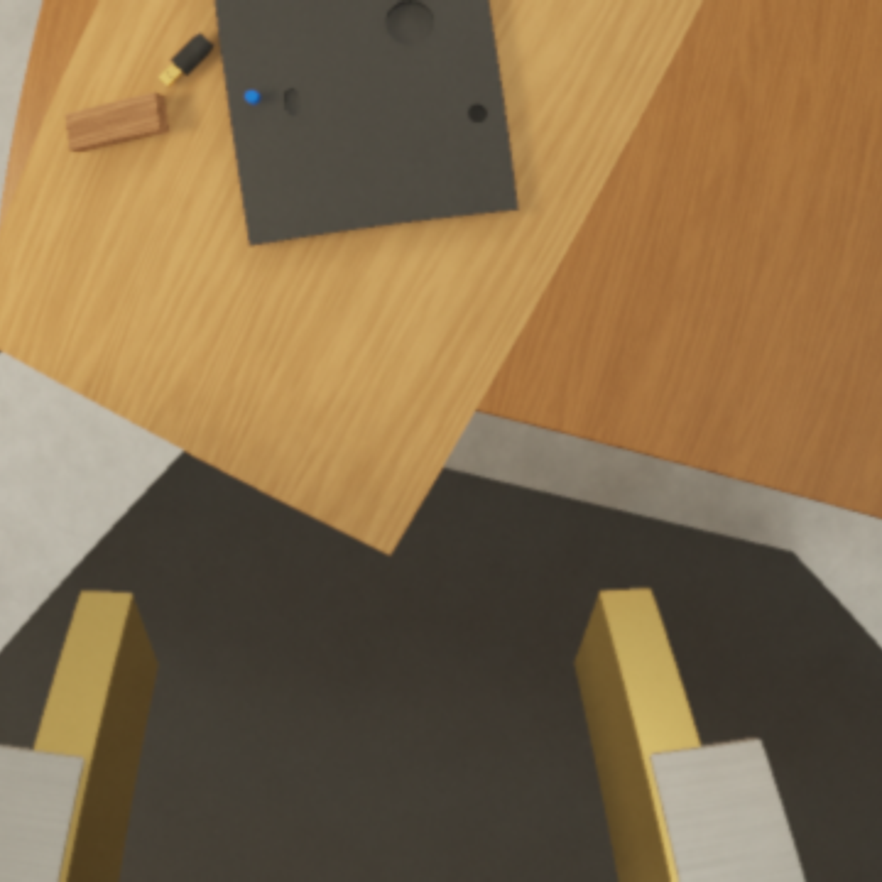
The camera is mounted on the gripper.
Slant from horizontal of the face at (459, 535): 90°
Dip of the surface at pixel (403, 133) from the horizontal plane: 0°
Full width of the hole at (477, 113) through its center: 1 cm
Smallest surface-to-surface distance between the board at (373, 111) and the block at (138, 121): 4 cm
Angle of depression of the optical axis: 72°
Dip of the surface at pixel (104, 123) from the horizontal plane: 0°
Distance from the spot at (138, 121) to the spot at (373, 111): 14 cm
